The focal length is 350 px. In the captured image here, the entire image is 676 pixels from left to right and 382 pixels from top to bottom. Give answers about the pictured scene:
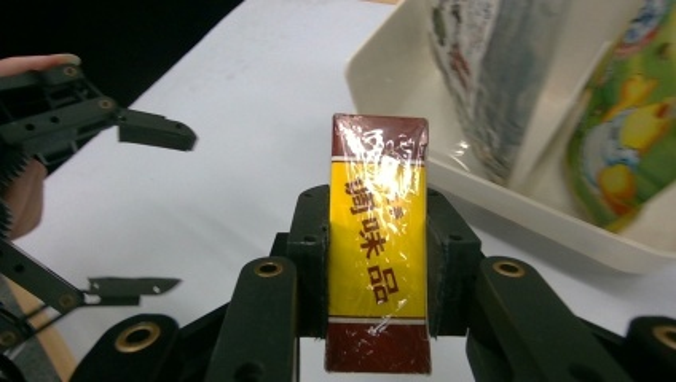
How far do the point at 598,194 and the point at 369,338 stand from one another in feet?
0.622

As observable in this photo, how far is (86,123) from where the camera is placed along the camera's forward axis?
179 millimetres

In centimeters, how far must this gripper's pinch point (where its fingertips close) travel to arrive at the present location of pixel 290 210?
20.5

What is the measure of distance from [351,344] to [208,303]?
0.774 feet

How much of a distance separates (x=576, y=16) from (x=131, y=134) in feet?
0.977

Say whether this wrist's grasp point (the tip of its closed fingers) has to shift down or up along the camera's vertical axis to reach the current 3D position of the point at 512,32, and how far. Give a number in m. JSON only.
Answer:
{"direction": "up", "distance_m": 0.081}

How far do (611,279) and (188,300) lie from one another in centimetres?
30.8

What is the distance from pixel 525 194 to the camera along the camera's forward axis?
254mm

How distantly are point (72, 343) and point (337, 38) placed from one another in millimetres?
417

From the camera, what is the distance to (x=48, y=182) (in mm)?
441

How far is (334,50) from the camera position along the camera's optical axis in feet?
1.367

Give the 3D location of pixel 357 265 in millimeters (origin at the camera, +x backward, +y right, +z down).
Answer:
(-88, 5, 19)

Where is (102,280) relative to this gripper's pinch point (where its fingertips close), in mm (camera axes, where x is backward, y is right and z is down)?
(-51, -120, 37)

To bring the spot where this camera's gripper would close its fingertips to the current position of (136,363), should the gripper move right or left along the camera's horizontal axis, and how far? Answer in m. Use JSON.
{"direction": "left", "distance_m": 0.039}

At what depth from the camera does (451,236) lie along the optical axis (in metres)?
0.077

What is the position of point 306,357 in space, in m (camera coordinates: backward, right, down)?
(-0.240, -0.021, 0.116)

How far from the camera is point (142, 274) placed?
321mm

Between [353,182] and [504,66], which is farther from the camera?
[504,66]

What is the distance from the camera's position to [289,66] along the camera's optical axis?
0.426 meters

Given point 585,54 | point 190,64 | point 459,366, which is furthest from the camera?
point 190,64

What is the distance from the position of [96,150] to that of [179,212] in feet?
0.657

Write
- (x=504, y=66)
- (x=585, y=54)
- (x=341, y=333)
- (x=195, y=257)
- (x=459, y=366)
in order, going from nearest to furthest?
1. (x=341, y=333)
2. (x=504, y=66)
3. (x=459, y=366)
4. (x=585, y=54)
5. (x=195, y=257)

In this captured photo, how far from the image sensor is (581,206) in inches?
9.28

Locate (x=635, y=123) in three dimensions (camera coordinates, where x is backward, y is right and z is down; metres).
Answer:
(-0.167, 0.145, -0.033)

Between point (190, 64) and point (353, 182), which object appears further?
point (190, 64)

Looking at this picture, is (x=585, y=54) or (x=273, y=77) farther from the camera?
(x=273, y=77)

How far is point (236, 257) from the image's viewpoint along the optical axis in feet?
0.988
